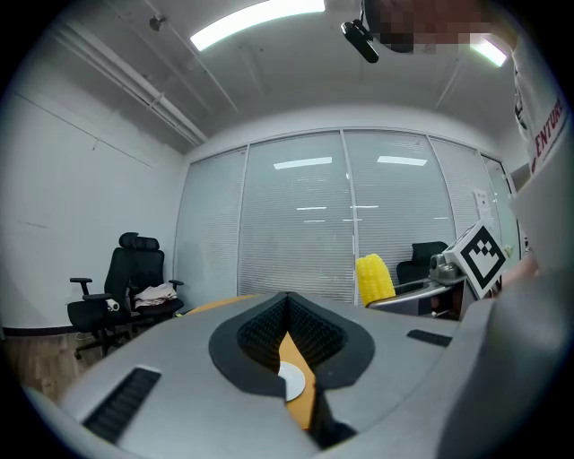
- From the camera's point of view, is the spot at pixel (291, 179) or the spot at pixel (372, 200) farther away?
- the spot at pixel (291, 179)
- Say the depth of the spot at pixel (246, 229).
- 1.29 m
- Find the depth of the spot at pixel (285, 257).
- 1.14 m
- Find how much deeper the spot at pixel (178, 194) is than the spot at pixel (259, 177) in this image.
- 0.34 m
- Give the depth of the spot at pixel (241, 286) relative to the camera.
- 1.21 m
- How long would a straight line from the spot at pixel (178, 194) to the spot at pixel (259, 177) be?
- 1.40 m
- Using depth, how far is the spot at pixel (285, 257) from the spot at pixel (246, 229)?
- 0.48 m
